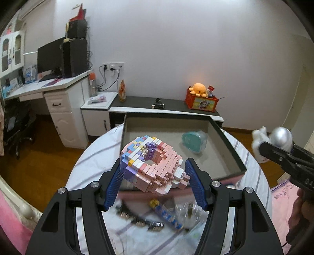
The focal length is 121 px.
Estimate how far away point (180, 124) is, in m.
0.392
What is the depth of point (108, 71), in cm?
116.7
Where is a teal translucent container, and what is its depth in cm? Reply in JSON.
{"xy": [194, 141], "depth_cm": 30.6}
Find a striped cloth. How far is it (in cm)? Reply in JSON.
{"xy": [88, 157], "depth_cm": 27.1}
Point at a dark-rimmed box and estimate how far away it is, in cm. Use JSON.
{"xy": [229, 145], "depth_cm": 28.2}
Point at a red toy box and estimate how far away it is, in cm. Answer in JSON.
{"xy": [202, 103], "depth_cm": 119.9}
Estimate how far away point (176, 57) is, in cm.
110.5
